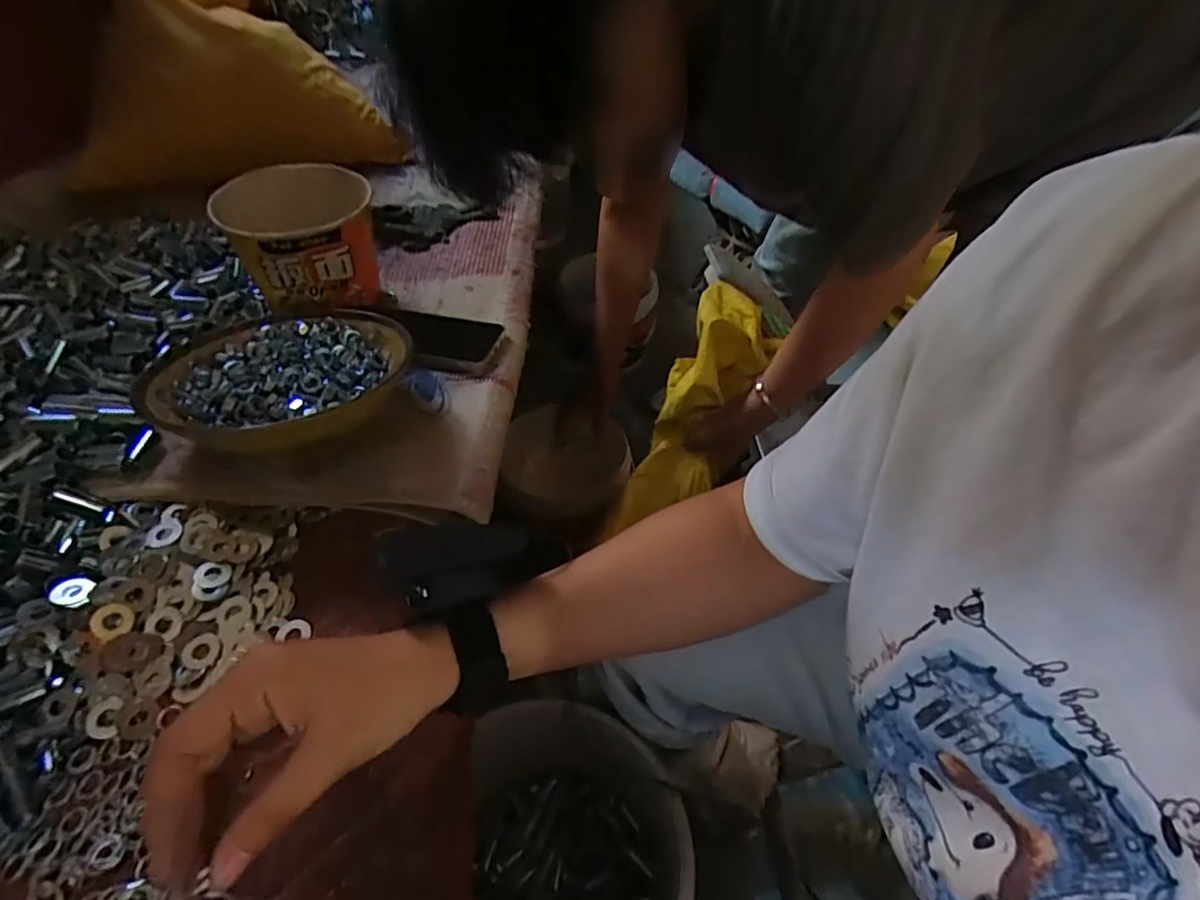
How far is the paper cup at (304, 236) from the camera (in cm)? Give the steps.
Endpoints: (207, 215), (372, 215)
True size ≈ 16.7 cm
Size in the image = 372 - 207 = 165 px
Focal length ≈ 600 px
Distance from the camera = focal length * true size / size in the image = 600 * 16.7 / 165 = 60.7 cm
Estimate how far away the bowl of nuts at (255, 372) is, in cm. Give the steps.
Endpoints: (132, 399), (408, 371)
True size ≈ 22.5 cm
Size in the image = sqrt((408 - 132)^2 + (399 - 371)^2) = 277 px
Distance from the camera = focal length * true size / size in the image = 600 * 22.5 / 277 = 48.7 cm
